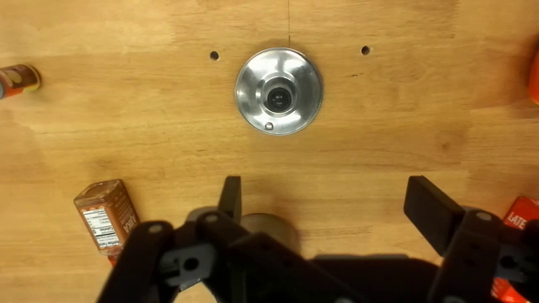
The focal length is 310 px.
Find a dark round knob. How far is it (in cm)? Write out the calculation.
Location: (279, 98)
Endpoints: (279, 87), (279, 112)
Apparent span = 112 - 87 = 25 px
True span ≈ 2.6 cm
Distance = focal length · true span / apparent span = 310 · 2.6 / 25 = 32.2 cm
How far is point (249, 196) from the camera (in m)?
0.399
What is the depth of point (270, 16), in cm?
31.3
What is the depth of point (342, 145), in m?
0.369
